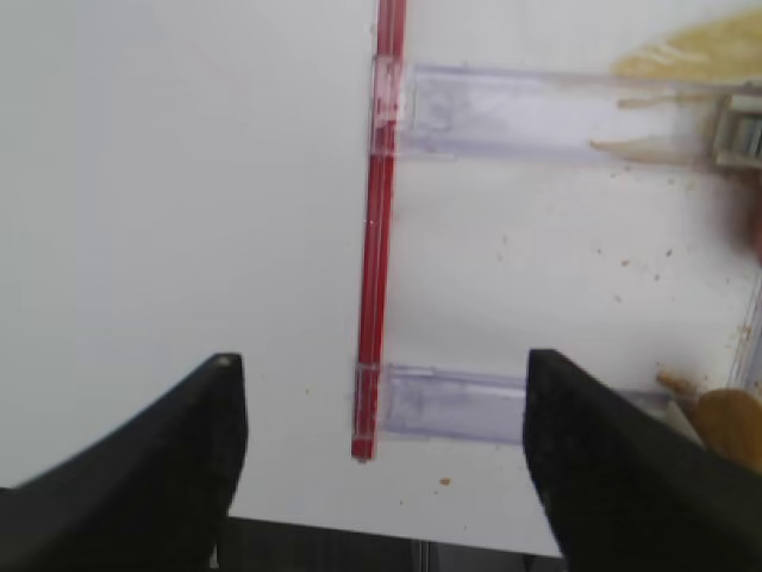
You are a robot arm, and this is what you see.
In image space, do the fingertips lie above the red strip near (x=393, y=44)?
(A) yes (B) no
B
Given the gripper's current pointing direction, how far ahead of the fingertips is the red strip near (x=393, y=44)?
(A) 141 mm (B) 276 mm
A
